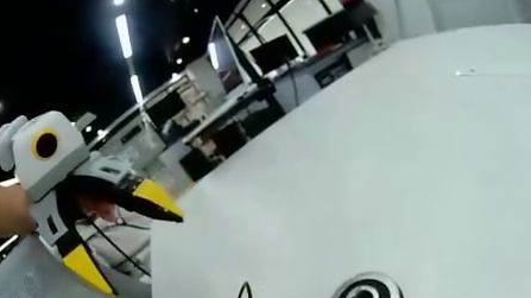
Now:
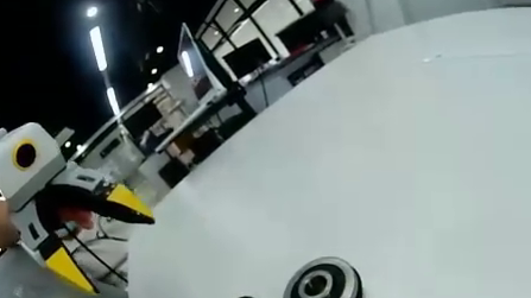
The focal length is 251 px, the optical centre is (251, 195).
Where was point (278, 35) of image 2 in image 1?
[306, 32]
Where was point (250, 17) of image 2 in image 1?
[277, 12]
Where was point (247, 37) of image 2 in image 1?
[274, 33]
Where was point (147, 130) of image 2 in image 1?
[170, 119]
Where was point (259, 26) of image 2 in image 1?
[287, 23]
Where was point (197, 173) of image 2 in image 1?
[223, 170]
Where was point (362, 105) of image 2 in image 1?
[398, 114]
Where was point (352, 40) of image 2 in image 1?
[380, 43]
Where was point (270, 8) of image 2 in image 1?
[298, 5]
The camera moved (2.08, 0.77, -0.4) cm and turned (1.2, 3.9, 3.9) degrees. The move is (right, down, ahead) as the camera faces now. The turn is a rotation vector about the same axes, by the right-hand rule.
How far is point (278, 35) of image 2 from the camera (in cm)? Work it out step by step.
Same point in image 1: (306, 32)
Lens distortion: too large to triangulate
Estimated depth ≈ 276.9 cm
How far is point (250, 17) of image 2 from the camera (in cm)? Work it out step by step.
Same point in image 1: (277, 12)
Lens distortion: too large to triangulate
Estimated depth ≈ 319.3 cm
